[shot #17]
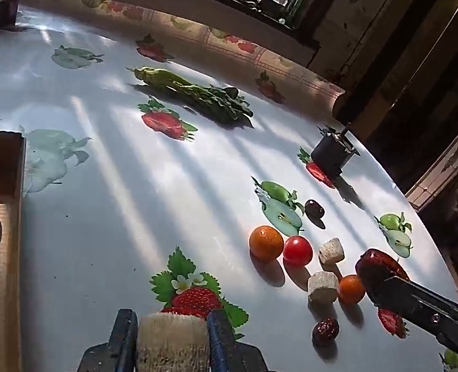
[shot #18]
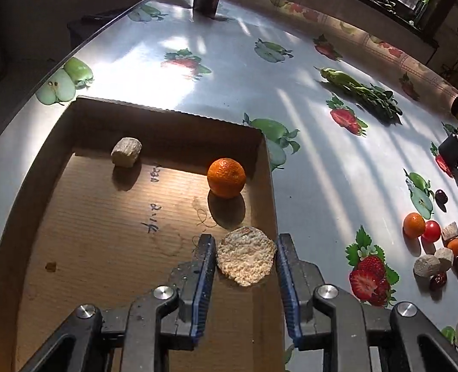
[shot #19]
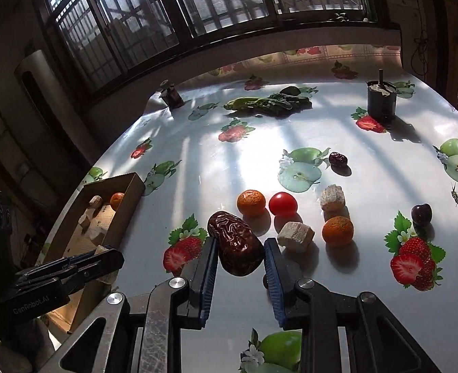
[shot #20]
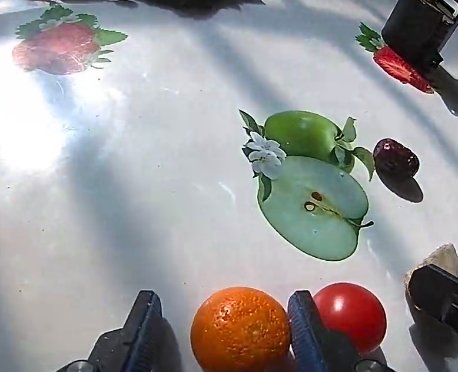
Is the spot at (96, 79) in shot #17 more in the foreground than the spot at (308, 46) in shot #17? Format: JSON {"estimate": true}
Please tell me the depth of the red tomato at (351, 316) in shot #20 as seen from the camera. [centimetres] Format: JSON {"estimate_cm": 11.3}
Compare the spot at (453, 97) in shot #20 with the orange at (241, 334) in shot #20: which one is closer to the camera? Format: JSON {"estimate": "orange at (241, 334) in shot #20"}
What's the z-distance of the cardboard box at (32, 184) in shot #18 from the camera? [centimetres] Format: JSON {"estimate_cm": 17.9}
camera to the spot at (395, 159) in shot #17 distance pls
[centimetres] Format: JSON {"estimate_cm": 155.4}
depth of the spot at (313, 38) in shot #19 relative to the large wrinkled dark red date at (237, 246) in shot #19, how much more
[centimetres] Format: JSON {"estimate_cm": 76.9}
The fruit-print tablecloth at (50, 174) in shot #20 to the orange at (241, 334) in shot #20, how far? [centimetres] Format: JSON {"estimate_cm": 10.7}
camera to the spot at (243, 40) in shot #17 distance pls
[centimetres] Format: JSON {"estimate_cm": 66.2}
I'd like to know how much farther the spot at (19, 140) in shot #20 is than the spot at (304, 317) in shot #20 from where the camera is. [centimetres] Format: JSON {"estimate_cm": 5.2}
